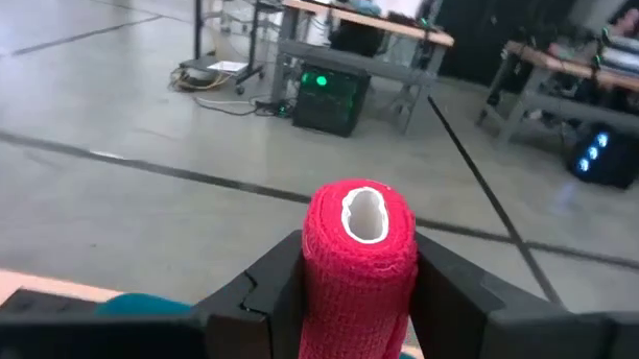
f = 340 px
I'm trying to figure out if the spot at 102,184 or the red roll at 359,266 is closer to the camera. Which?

the red roll at 359,266

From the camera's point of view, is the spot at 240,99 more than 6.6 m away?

no

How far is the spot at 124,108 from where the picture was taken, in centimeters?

approx. 227.5 cm

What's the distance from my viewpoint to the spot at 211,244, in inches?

approx. 56.6 in

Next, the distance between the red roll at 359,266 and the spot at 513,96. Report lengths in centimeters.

approx. 352.4 cm

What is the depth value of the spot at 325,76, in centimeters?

approx. 241.8 cm

